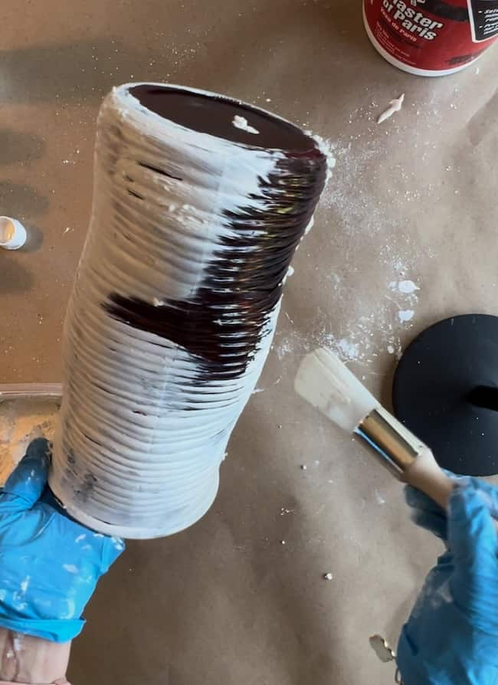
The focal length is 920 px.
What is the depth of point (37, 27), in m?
0.769
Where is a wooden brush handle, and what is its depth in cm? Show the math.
Pixel: (429, 478)
Edge pixels: (414, 460), (447, 506)
Apparent size = √((447 − 414)² + (506 − 460)²) = 57 px
Physical size ≈ 3.5 cm
Distance = focal length × physical size ÷ apparent size = 920 × 3.5 ÷ 57 = 56.5 cm
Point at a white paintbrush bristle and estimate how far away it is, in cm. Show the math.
Pixel: (333, 389)
Edge pixels: (303, 359), (363, 418)
Apparent size = √((363 − 303)² + (418 − 359)²) = 84 px
Physical size ≈ 5.5 cm
Distance = focal length × physical size ÷ apparent size = 920 × 5.5 ÷ 84 = 60.2 cm
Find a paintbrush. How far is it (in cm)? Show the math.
Pixel: (369, 423)
Edge pixels: (303, 360), (449, 495)
Apparent size = √((449 − 303)² + (495 − 360)²) = 199 px
Physical size ≈ 12.6 cm
Distance = focal length × physical size ÷ apparent size = 920 × 12.6 ÷ 199 = 58.3 cm
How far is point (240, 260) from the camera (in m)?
0.504
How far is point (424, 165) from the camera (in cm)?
76.1
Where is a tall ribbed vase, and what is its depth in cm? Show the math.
Pixel: (175, 301)
Edge pixels: (119, 534), (224, 99)
Apparent size = √((224 − 119)² + (534 − 99)²) = 447 px
Physical size ≈ 25.3 cm
Distance = focal length × physical size ÷ apparent size = 920 × 25.3 ÷ 447 = 52.1 cm
